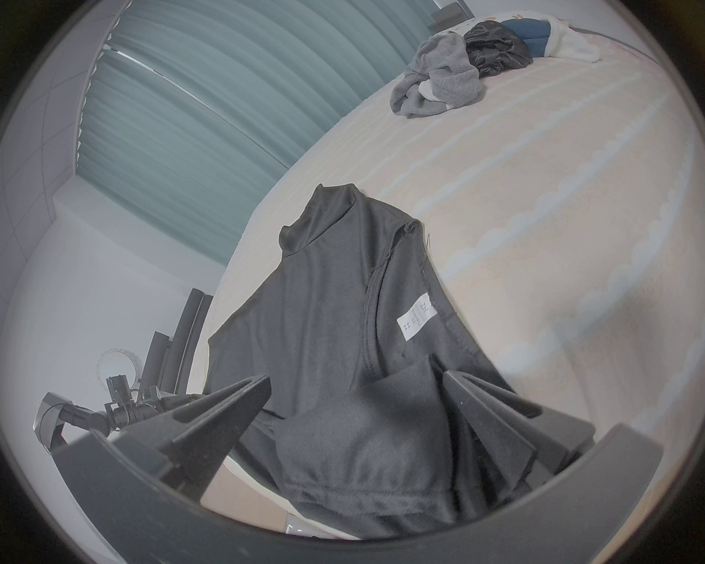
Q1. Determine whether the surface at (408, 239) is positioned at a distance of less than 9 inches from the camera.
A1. yes

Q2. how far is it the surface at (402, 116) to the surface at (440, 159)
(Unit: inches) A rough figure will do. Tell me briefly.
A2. approx 10 inches

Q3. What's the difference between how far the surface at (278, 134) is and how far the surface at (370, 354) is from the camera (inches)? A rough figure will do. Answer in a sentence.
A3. Depth difference is 41 inches.

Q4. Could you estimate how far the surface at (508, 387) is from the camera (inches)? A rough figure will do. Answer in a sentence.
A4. It's 3 inches away.

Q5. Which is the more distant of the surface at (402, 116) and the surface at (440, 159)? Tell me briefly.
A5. the surface at (402, 116)

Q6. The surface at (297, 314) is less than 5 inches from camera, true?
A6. no

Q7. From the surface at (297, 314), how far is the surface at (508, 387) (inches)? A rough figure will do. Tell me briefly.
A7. Best guess: 9 inches.

